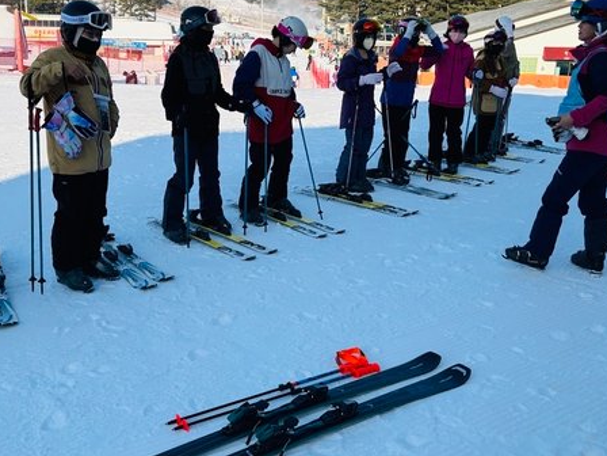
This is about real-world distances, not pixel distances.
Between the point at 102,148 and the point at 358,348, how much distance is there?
2.21 m

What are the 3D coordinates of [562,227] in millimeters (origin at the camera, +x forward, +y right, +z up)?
(6187, 2568, 12)

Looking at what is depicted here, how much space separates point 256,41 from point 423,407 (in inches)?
145

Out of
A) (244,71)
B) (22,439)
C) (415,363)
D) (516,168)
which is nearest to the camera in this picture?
(22,439)

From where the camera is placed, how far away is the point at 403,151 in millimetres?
7984

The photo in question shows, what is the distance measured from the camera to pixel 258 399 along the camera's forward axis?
122 inches

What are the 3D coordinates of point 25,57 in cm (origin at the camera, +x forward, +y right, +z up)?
(2453, -1170, 714)

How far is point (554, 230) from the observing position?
492 cm

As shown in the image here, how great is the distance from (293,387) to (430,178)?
5.57 m

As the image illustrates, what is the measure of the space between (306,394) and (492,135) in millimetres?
7475

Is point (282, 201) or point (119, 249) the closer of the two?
point (119, 249)

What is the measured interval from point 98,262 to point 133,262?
305 mm

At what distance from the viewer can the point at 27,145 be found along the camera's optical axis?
9.52 metres

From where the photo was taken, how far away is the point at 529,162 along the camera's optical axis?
958cm

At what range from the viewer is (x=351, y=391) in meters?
3.16

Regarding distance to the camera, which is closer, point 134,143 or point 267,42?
point 267,42

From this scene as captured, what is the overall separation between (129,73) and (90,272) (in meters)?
21.6

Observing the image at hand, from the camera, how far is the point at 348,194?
275 inches

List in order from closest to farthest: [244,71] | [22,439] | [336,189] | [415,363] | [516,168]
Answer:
[22,439]
[415,363]
[244,71]
[336,189]
[516,168]

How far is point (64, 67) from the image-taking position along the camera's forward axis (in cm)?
380

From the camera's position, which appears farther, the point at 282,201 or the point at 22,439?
the point at 282,201

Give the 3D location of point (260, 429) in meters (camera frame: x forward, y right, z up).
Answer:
(2.73, -0.19, -0.89)

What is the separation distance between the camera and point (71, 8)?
3.77 meters
